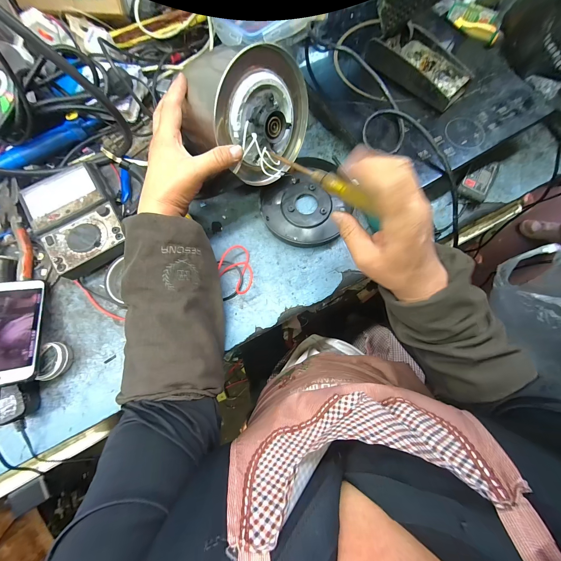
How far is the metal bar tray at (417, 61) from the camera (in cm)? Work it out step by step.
Edges: (372, 38), (459, 97)
True size ≈ 16.6 cm
Apparent size = √((459 − 372)² + (97 − 38)²) = 105 px
Focal length ≈ 240 px
Distance = focal length × true size / apparent size = 240 × 16.6 / 105 = 37.9 cm
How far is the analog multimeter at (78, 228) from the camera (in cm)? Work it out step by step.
Edges: (52, 175), (99, 268)
True size ≈ 16.5 cm
Apparent size = √((99 − 52)² + (268 − 175)²) = 104 px
Distance = focal length × true size / apparent size = 240 × 16.5 / 104 = 38.1 cm
